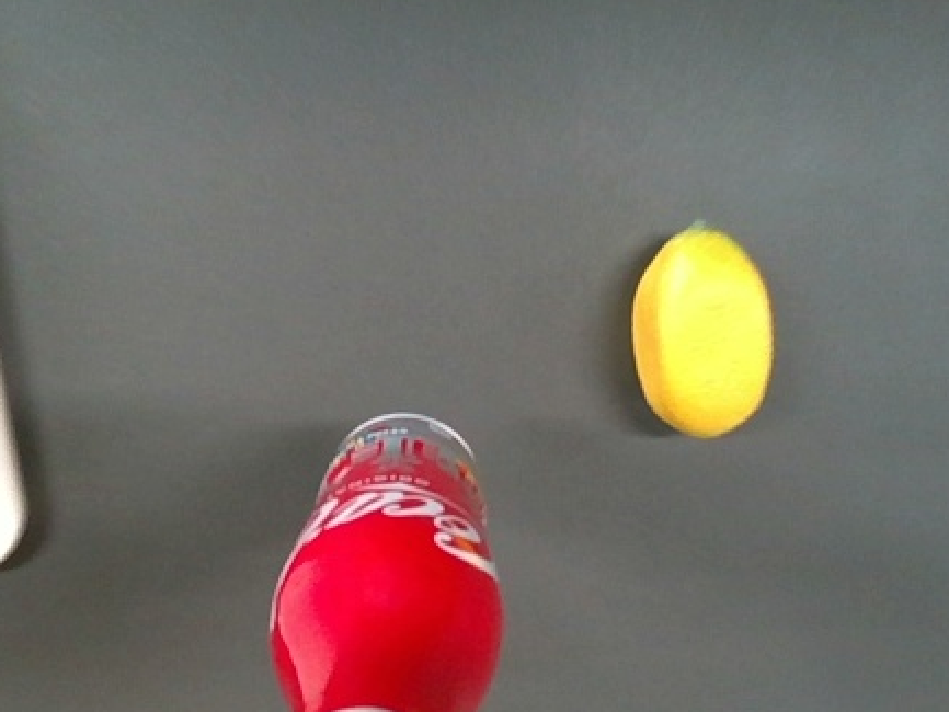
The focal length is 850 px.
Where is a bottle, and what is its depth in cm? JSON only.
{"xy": [382, 616], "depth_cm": 16.0}
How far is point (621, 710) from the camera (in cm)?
42.4
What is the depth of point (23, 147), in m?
0.345
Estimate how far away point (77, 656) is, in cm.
40.8
